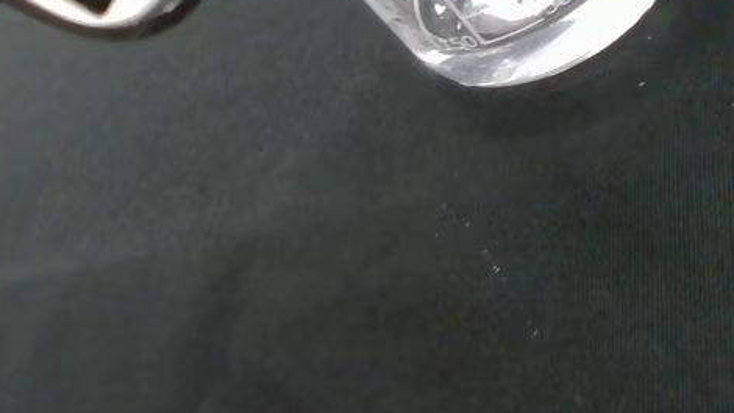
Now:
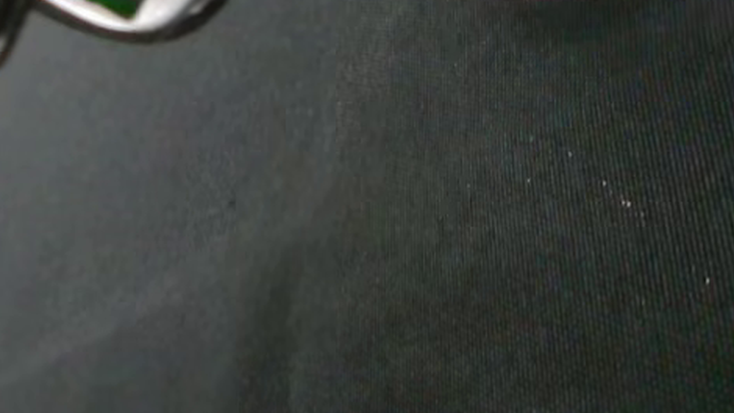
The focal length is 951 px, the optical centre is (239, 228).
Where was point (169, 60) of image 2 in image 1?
[160, 50]
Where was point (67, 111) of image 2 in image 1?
[53, 64]
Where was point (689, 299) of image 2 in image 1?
[522, 341]
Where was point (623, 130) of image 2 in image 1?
[506, 218]
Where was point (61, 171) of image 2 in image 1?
[41, 117]
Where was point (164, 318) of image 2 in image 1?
[128, 268]
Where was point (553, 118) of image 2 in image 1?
[461, 195]
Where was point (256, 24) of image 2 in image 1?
[245, 46]
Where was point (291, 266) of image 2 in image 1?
[245, 253]
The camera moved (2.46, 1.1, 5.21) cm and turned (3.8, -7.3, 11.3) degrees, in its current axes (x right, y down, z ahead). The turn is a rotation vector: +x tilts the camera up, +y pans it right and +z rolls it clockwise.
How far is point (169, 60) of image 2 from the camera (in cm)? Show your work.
Match in image 1: (160, 50)
Lens distortion: small
With the camera's turn undone = (160, 50) rotated by (-3.8, 7.3, -11.3) degrees = (254, 122)
Parallax in x = 254 - 169 = 85 px
Pixels from centre = 254 - 239 = 15 px
Depth = (focal length · move right - pixels from centre · move ahead) / parallax = (951 · 2.46 - 15 · 5.21) / 85 = (2339.46 - 78.15) / 85 = 2261.31 / 85 = 26.6 cm
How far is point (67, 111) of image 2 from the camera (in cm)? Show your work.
Match in image 1: (53, 64)
Lens distortion: small
With the camera's turn undone = (53, 64) rotated by (-3.8, 7.3, -11.3) degrees = (155, 157)
Parallax in x = 155 - 67 = 88 px
Pixels from centre = 155 - 239 = -84 px
Depth = (focal length · move right - pixels from centre · move ahead) / parallax = (951 · 2.46 - (-84) · 5.21) / 88 = (2339.46 - (-437.64)) / 88 = 2777.1 / 88 = 31.6 cm
